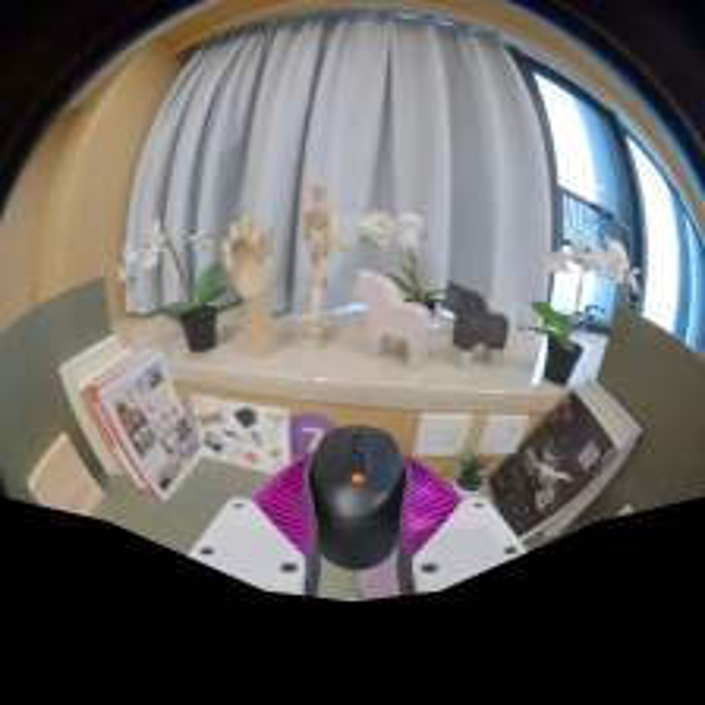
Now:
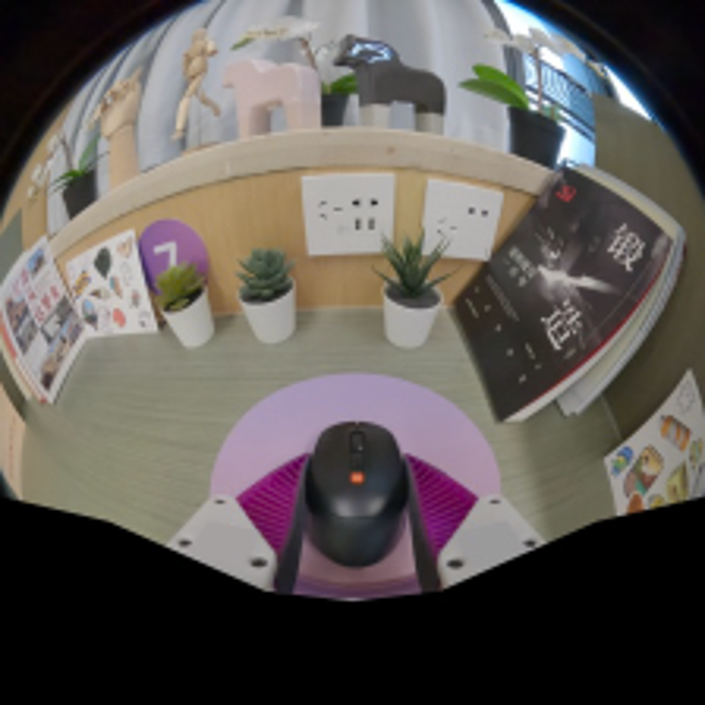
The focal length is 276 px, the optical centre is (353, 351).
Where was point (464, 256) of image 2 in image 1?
[501, 452]
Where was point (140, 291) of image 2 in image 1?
[282, 449]
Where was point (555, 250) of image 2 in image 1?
[551, 454]
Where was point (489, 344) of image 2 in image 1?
[507, 504]
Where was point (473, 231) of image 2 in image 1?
[508, 439]
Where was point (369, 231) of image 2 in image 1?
[451, 445]
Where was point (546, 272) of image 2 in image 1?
[543, 467]
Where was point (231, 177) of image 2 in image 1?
[376, 405]
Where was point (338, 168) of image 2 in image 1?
[442, 411]
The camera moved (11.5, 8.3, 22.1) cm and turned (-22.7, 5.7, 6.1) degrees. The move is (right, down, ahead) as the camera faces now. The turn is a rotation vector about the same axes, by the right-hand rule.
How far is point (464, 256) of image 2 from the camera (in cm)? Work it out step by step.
Match in image 1: (501, 452)
Lens distortion: too large to triangulate
Depth: about 28.2 cm
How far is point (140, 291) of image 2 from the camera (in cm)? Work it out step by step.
Match in image 1: (282, 449)
Lens distortion: too large to triangulate
Depth: about 27.8 cm
